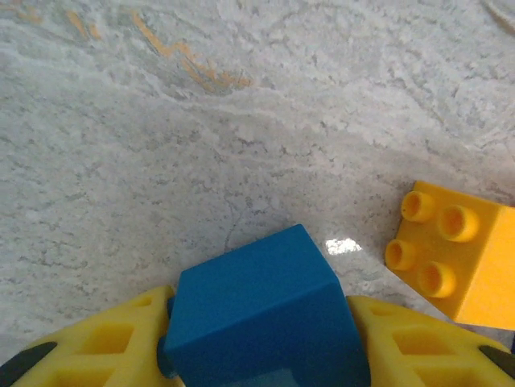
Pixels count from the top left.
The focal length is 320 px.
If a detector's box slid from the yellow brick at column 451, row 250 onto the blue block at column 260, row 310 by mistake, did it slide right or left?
left
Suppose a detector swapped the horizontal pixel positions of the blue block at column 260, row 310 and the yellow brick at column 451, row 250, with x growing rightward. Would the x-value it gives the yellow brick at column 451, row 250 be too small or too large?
too small
